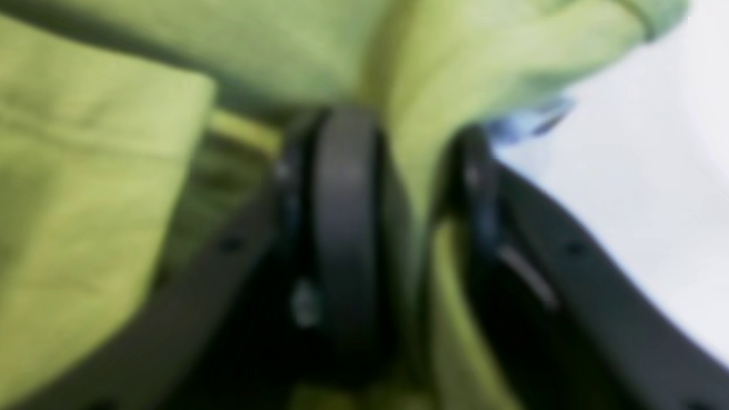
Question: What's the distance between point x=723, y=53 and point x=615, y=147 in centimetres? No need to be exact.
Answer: roughly 4 cm

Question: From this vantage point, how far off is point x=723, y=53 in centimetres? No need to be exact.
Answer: roughly 14 cm

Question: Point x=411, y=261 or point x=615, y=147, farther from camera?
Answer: point x=615, y=147

